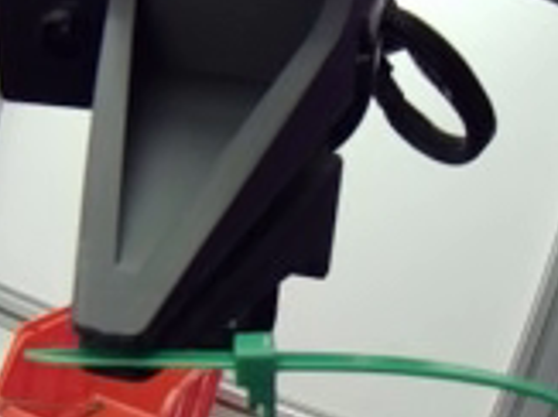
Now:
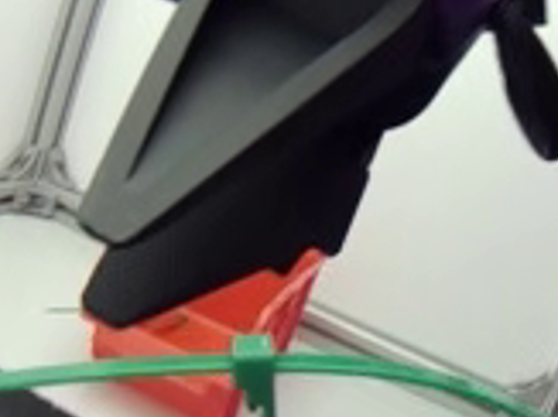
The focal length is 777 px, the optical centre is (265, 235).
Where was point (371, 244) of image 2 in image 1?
[285, 318]
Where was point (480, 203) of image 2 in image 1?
[393, 268]
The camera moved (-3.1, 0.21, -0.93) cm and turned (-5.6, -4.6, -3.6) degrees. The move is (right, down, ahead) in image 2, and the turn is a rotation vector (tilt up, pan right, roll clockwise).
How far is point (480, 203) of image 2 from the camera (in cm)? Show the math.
Match in image 1: (393, 268)
Lens distortion: too large to triangulate
Depth ≈ 82.6 cm
